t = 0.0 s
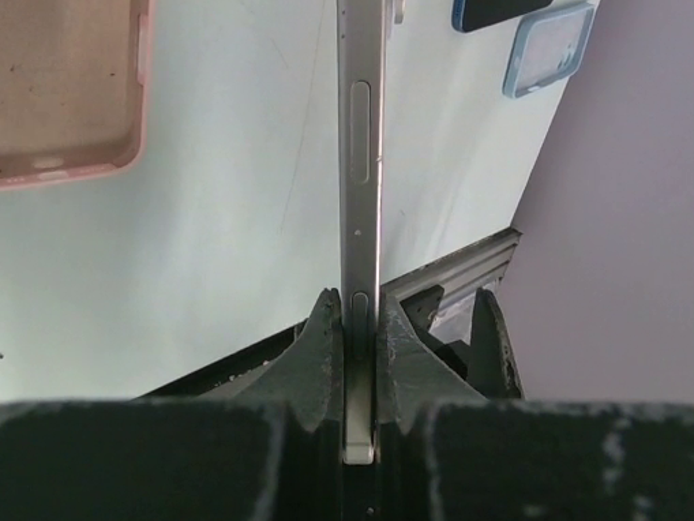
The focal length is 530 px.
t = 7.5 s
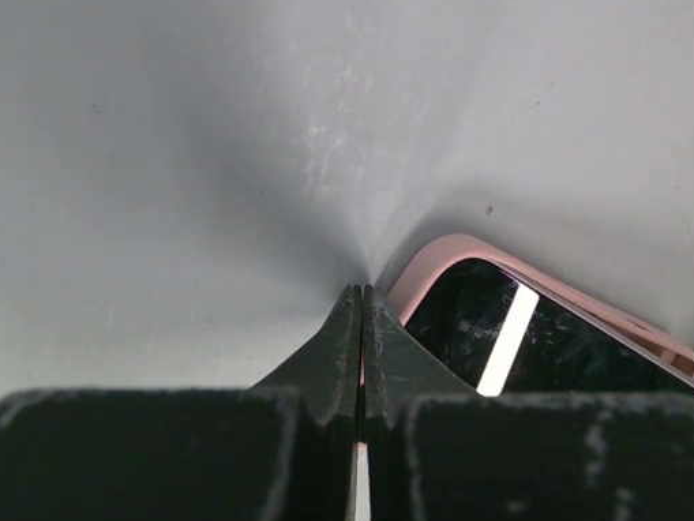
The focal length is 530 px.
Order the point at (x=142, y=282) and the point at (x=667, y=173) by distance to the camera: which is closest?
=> That's the point at (x=142, y=282).
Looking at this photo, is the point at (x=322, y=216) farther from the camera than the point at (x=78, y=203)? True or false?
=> True.
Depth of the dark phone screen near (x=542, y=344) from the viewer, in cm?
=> The camera is 15.5 centimeters from the dark phone screen near (x=542, y=344).
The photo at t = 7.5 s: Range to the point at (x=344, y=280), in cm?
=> About 14.5 centimeters from the camera.
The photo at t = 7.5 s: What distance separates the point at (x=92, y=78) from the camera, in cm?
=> Around 10.0 centimeters.
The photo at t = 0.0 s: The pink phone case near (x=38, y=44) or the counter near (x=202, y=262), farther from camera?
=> The counter is further away.
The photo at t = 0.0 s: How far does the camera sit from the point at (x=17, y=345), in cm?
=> I'd estimate 25.6 centimeters.
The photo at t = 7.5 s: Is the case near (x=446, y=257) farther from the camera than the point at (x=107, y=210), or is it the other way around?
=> The case near (x=446, y=257), by depth.
